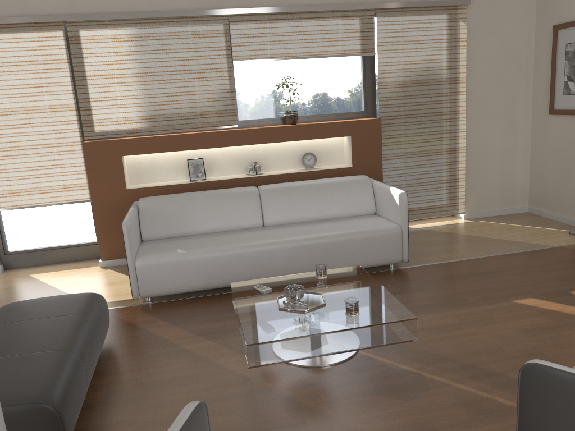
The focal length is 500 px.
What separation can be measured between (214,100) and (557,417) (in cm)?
404

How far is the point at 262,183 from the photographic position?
4.97 m

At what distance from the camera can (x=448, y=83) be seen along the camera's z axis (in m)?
5.22

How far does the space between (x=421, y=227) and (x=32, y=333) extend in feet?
13.0

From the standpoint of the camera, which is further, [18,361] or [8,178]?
[8,178]

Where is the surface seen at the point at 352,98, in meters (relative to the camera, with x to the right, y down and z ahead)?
(0.69, -1.25, 5.33)

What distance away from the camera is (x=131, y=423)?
2370 mm

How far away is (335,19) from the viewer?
191 inches

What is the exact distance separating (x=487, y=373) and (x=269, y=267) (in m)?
1.82

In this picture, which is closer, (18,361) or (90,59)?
(18,361)

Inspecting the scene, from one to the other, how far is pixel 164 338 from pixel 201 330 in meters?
0.24

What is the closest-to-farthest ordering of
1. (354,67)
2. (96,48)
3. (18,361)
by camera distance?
1. (18,361)
2. (96,48)
3. (354,67)

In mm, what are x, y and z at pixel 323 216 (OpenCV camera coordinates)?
(327, 13, 4492)

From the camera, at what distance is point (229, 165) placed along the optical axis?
5.12m

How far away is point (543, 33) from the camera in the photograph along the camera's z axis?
519 centimetres

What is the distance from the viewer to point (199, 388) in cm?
263

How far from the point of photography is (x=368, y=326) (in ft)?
8.33

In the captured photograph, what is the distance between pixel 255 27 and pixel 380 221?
219 centimetres

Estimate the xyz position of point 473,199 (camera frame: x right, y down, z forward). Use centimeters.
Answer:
(209, -18, 558)

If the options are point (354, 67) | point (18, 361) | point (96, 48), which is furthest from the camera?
point (354, 67)

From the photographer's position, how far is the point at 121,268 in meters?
4.74

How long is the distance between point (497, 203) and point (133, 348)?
4.31 m

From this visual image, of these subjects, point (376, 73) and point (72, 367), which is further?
point (376, 73)
